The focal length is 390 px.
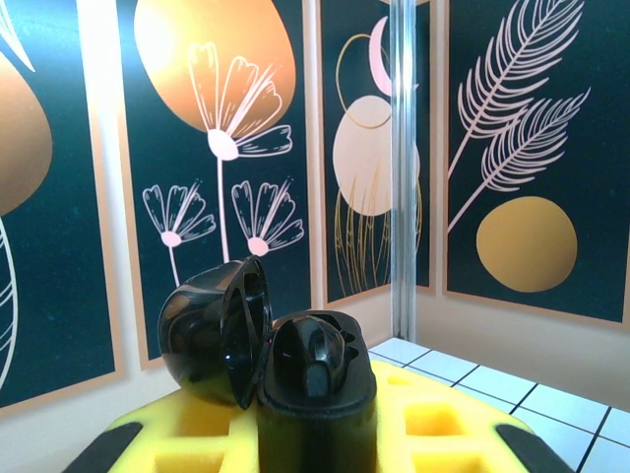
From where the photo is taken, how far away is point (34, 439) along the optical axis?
45.1 cm

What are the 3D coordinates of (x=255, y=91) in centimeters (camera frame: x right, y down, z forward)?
(-9.2, -23.5, 61.9)

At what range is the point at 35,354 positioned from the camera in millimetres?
446

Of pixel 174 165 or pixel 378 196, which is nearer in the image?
pixel 174 165

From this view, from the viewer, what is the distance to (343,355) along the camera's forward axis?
2.76 inches

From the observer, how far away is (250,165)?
0.624 metres

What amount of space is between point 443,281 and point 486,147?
0.294 m

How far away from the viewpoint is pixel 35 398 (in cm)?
44.9

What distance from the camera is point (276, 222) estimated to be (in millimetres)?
668

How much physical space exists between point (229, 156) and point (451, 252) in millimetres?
511

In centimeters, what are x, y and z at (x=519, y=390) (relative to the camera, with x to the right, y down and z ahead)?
(34.0, 25.0, 63.6)

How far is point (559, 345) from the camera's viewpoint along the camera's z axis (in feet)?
2.281

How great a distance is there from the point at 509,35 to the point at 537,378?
63.4 cm

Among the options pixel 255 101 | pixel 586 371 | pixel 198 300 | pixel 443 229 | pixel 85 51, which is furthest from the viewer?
pixel 443 229

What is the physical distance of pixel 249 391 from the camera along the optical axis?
66 mm

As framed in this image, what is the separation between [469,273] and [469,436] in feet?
2.651

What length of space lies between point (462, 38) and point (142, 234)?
0.693 m

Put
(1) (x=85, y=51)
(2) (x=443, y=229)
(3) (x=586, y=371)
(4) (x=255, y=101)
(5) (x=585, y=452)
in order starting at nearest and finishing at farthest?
(1) (x=85, y=51)
(5) (x=585, y=452)
(4) (x=255, y=101)
(3) (x=586, y=371)
(2) (x=443, y=229)

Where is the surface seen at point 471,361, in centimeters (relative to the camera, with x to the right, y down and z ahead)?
(33.5, 25.9, 82.1)

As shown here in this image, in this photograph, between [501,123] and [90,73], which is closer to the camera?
[90,73]

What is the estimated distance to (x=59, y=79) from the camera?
1.443 feet

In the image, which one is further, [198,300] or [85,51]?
[85,51]

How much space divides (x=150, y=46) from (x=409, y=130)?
1.804 ft
